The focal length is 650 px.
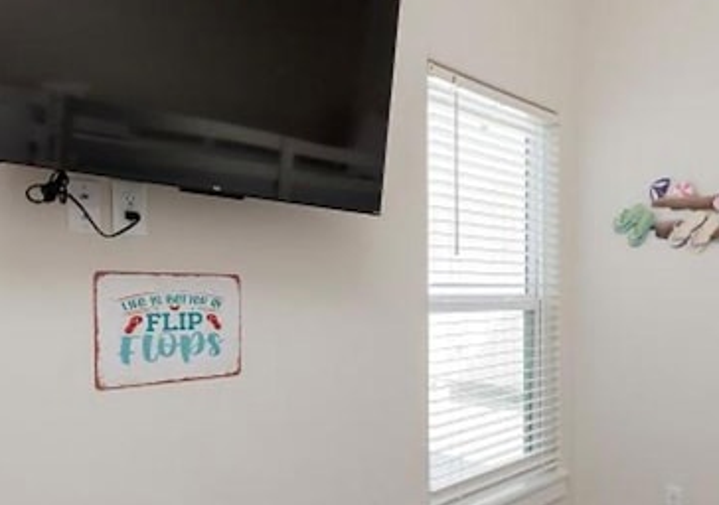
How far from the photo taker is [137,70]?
127 centimetres

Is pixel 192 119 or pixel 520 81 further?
pixel 520 81

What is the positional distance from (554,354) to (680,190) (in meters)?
0.81

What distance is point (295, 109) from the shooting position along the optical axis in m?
1.53

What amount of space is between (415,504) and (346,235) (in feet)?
2.92

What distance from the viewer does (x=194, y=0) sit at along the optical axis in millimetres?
1348

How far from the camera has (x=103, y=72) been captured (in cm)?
123

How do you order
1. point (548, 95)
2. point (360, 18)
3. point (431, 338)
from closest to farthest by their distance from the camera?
point (360, 18) → point (431, 338) → point (548, 95)

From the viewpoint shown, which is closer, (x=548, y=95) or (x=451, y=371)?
(x=451, y=371)

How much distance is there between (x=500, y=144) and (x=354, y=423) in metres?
1.19

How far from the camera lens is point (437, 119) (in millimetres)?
2139

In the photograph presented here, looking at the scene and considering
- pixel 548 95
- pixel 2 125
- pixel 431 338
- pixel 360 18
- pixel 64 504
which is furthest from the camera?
pixel 548 95

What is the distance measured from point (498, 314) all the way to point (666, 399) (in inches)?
29.7

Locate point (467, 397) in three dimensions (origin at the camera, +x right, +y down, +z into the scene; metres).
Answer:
(0.38, 0.52, 2.25)

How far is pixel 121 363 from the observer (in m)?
1.42

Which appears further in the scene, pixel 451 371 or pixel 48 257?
pixel 451 371

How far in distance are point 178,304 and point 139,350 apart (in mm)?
131

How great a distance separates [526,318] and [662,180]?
0.75 m

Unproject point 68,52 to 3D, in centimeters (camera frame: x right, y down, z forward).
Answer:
(-51, -35, 119)

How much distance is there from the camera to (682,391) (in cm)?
239

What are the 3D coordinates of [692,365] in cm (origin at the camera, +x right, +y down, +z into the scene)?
(127, 43, 236)

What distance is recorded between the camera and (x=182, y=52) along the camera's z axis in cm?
133

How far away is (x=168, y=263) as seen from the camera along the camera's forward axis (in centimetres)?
149
